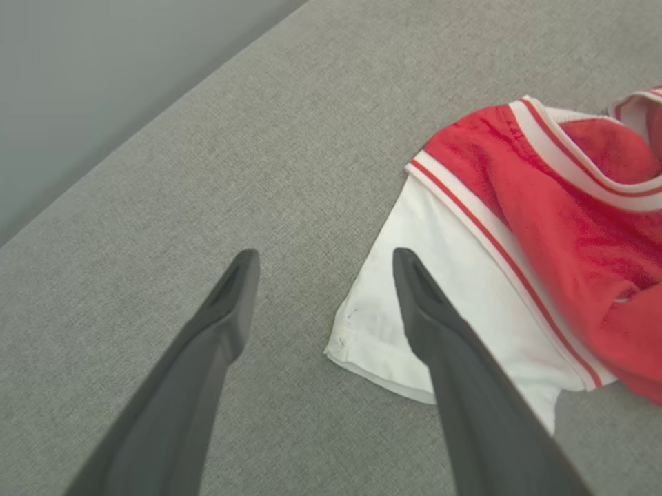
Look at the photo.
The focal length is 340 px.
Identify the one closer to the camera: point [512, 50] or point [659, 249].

Point [659, 249], I think.

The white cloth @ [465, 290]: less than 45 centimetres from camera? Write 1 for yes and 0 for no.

1

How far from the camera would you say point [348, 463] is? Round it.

It's about 18 centimetres away.

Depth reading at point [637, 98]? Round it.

It's about 20 centimetres away.

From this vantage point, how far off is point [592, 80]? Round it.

I'd estimate 23 centimetres.

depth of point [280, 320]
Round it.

I'd estimate 20 centimetres.

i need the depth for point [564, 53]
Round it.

It's 24 centimetres away.

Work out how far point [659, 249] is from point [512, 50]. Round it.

Approximately 16 centimetres.

